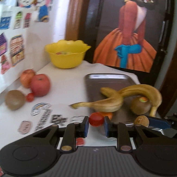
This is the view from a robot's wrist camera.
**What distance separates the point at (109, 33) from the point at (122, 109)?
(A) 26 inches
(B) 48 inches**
A

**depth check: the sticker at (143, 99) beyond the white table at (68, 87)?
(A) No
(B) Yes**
A

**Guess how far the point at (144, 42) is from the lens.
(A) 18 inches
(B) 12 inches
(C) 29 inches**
C

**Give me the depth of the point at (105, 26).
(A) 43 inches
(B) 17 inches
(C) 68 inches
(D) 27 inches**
D

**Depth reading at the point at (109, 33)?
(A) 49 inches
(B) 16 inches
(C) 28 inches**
C

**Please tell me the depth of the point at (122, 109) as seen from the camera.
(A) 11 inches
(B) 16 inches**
A

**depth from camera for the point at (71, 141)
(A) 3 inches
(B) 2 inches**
A

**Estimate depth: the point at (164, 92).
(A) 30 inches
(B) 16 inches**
A

